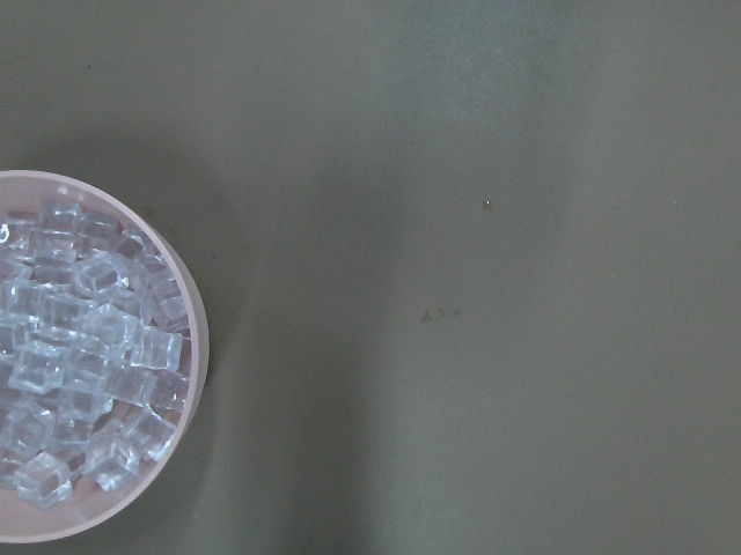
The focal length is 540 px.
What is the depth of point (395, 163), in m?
0.374
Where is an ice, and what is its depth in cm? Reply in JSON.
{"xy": [42, 479], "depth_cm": 31.3}
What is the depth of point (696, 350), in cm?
36.1
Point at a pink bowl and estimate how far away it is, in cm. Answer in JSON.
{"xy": [24, 525], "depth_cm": 29.7}
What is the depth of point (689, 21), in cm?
36.8
